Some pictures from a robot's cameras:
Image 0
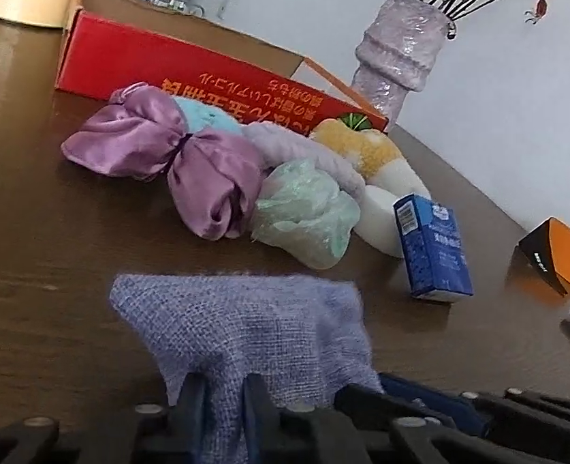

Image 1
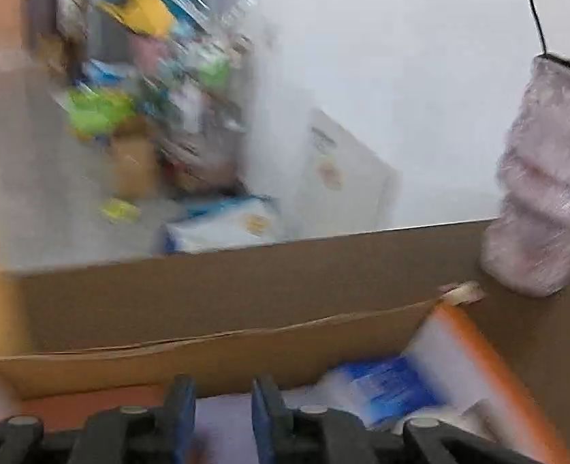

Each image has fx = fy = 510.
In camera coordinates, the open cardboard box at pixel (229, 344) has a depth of 0.319 meters.
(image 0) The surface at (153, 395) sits 0.179 meters from the camera.
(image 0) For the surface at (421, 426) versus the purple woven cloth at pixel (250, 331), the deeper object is the purple woven cloth at pixel (250, 331).
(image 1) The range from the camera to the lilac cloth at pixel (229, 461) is 0.263 meters.
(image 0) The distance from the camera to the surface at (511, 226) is 0.765 meters.
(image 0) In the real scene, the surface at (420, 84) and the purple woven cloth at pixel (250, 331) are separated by 0.798 meters, point to point.
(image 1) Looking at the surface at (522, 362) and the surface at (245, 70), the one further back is the surface at (245, 70).
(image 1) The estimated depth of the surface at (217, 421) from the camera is 0.280 meters.
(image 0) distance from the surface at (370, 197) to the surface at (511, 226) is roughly 0.467 meters
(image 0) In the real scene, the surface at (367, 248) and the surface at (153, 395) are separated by 0.251 meters, point to point.
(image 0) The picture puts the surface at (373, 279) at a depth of 0.355 meters.
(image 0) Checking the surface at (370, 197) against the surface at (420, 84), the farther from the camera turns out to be the surface at (420, 84).
